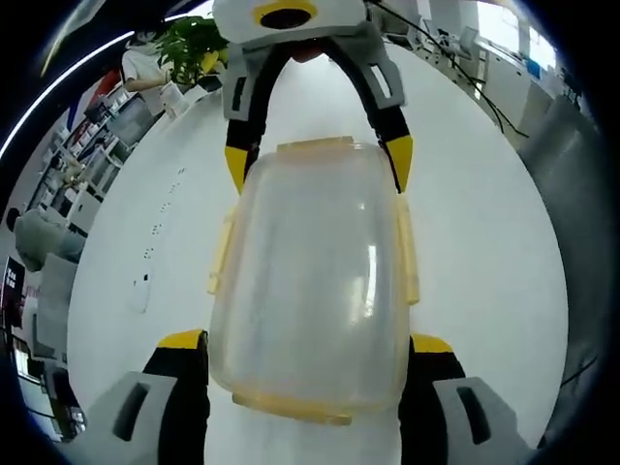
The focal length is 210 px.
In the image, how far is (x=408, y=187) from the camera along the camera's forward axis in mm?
198

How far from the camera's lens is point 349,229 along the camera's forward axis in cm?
11.4

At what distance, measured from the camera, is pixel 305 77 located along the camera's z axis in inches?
16.04

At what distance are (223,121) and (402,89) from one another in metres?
0.421

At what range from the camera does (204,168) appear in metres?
0.308

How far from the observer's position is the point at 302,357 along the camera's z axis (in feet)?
0.290

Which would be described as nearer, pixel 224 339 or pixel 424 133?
pixel 224 339

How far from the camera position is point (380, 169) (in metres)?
0.128

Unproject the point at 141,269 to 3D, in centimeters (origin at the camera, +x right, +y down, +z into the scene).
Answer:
(-26.3, 4.8, 24.8)

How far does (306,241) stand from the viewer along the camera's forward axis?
11.6 centimetres

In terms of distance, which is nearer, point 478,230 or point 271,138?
point 478,230

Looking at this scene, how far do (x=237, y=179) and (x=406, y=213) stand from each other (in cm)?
12.7

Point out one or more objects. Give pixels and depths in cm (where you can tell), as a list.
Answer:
- container (315,281): 10.5 cm
- counter (484,242)

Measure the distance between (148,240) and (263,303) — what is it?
295mm

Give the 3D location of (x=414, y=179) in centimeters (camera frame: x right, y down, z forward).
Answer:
(12.1, -6.8, 20.0)

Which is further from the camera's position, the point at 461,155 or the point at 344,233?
the point at 461,155

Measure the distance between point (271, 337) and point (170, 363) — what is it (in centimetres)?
5.3

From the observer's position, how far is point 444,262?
0.156m
